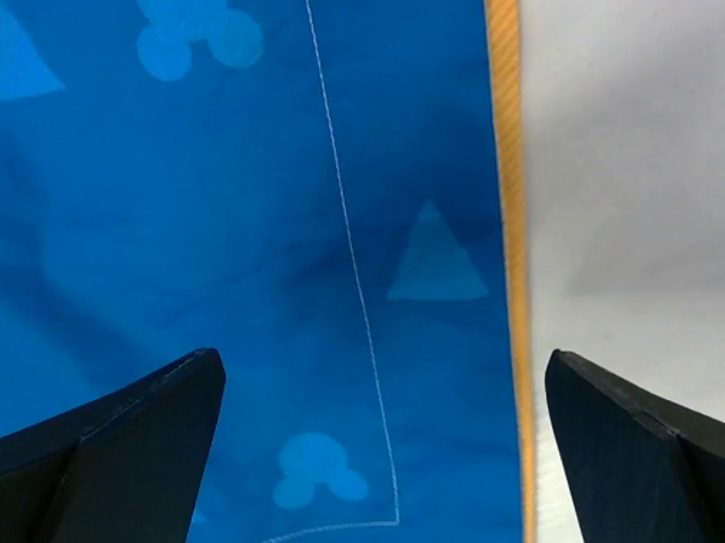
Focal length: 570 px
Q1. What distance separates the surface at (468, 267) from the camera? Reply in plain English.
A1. The distance from the camera to the surface at (468, 267) is 16.4 cm.

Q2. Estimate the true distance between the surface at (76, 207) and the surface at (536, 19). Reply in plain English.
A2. The real-world distance between the surface at (76, 207) and the surface at (536, 19) is approximately 14.6 cm.

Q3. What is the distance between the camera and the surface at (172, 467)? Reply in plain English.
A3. The estimated depth of the surface at (172, 467) from the camera is 11.6 cm.

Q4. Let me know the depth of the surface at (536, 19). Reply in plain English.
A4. Relative to the camera, the surface at (536, 19) sits at a depth of 13.7 cm.

